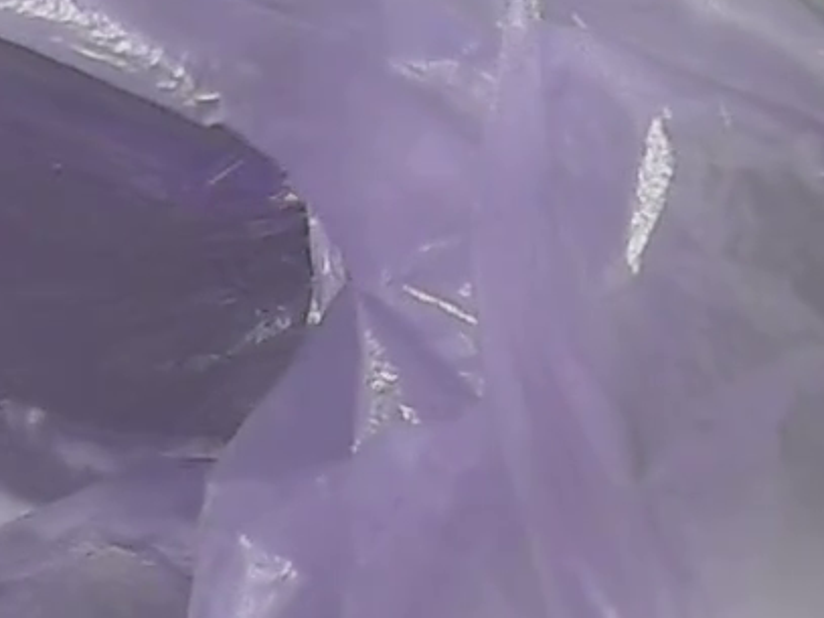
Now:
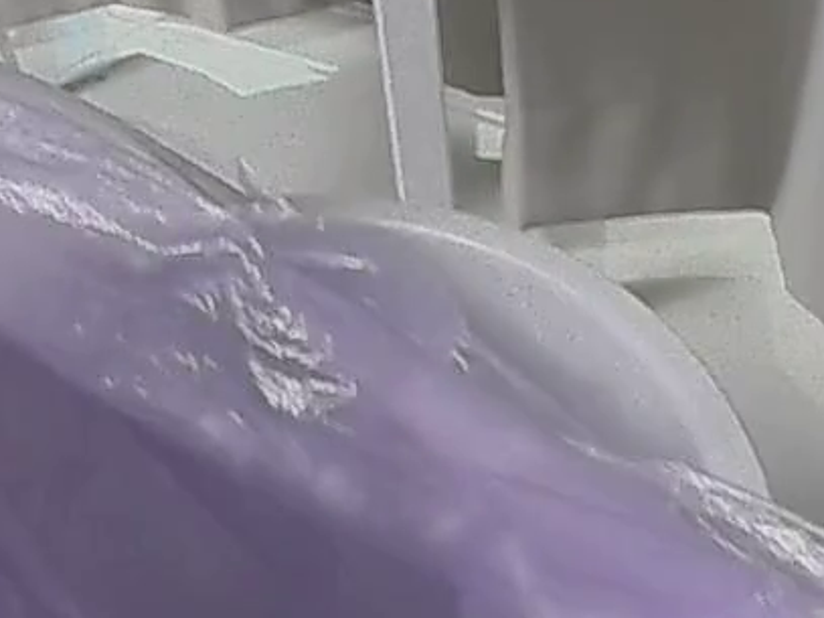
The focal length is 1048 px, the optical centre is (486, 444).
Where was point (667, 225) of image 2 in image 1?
out of view
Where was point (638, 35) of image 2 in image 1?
out of view
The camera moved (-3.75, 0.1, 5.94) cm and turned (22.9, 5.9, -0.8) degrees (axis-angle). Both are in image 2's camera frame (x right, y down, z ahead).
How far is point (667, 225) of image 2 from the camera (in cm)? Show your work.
Same point in image 1: out of view, so can't triangulate
Estimated depth ≈ 62.9 cm
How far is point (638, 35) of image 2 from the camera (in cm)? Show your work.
Same point in image 1: out of view, so can't triangulate
Estimated depth ≈ 52.6 cm
